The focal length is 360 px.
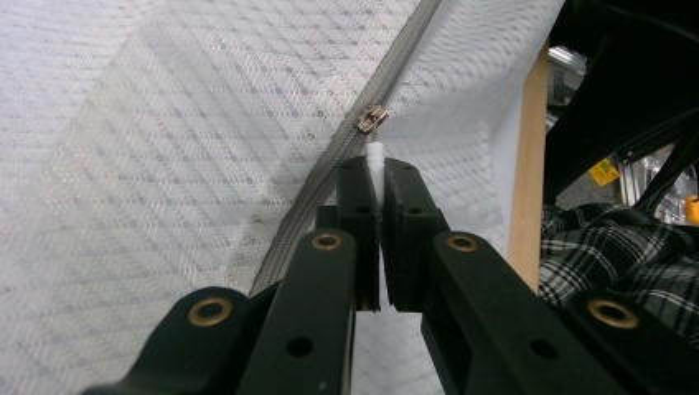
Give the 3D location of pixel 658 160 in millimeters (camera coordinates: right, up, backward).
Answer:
(1261, 153, -1448)

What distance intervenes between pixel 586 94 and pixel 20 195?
44.3 centimetres

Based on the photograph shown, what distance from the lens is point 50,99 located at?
141 millimetres

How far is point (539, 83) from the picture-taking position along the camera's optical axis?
25.6 cm

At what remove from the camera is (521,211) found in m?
0.196

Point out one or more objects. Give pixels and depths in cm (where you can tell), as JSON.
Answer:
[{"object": "metal slider", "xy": [375, 120], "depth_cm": 13.6}, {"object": "plaid sleeve", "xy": [612, 254], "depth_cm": 25.4}, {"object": "zip", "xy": [330, 165]}]

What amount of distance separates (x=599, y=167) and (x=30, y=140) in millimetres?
1638

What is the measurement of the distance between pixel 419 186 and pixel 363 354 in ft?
0.230

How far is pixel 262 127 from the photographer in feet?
0.487

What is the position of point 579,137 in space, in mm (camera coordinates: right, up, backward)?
(257, 68, -397)

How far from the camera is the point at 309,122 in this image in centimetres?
13.9

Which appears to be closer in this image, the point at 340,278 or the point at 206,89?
the point at 340,278

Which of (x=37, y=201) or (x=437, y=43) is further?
(x=437, y=43)

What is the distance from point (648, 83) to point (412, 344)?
335 millimetres

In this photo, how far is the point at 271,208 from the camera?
138 mm

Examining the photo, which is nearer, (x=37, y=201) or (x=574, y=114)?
(x=37, y=201)

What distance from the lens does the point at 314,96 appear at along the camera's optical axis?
14.1 centimetres

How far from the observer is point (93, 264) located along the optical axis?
0.395 ft
